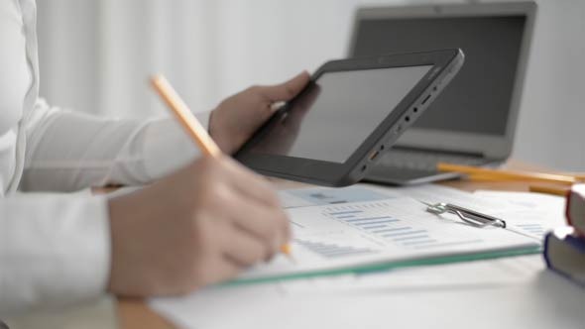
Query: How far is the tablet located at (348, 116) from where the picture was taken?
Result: That's 0.869 meters.
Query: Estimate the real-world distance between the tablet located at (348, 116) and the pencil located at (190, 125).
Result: approx 0.262 meters
